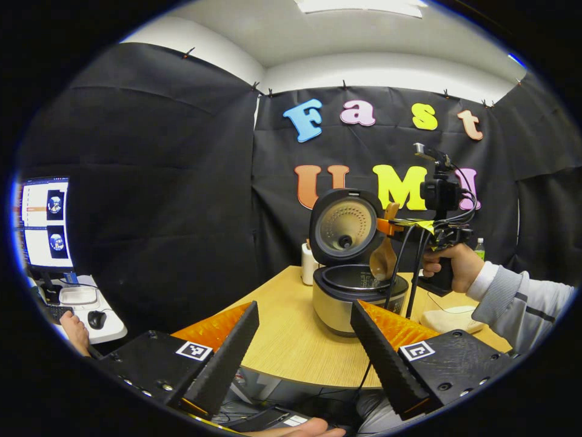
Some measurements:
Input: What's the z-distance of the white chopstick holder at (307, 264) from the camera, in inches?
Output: roughly 28.9 in
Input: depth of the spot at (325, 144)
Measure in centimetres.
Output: roughly 105.4 cm
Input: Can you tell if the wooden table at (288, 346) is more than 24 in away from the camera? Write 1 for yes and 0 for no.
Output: 0
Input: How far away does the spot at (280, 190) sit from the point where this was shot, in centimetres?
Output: roughly 110.7 cm
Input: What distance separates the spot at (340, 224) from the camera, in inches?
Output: roughly 21.3 in
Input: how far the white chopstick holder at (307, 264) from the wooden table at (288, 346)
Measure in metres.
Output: roughly 0.422 m
